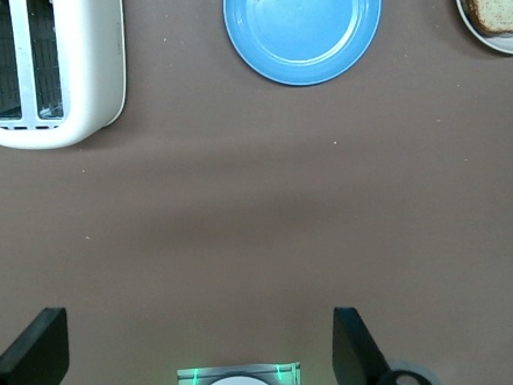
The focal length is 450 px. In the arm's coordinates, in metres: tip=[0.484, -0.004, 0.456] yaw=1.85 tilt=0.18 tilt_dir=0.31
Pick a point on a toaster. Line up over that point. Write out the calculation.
Toaster: at (38, 66)
Where the gripper would land: (220, 103)
Offset right in the image ≈ -0.183 m
Offset up in the image ≈ 0.065 m
Image right, in the arm's axes = (cos(yaw), sin(yaw)) = (cos(1.85), sin(1.85)) = (-0.276, 0.961)
Image up, in the arm's axes = (-sin(yaw), cos(yaw)) = (-0.961, -0.276)
Move = offset right × image right + offset up × image up = -0.183 × (-0.276, 0.961) + 0.065 × (-0.961, -0.276) = (-0.012, -0.194) m
New position = tip + move = (0.484, -0.004) + (-0.012, -0.194) = (0.472, -0.198) m
Distance to move = √((-0.012)² + (-0.194)²) = 0.194 m
Already lined up (within 0.02 m)? 0.194 ≥ 0.02, so no
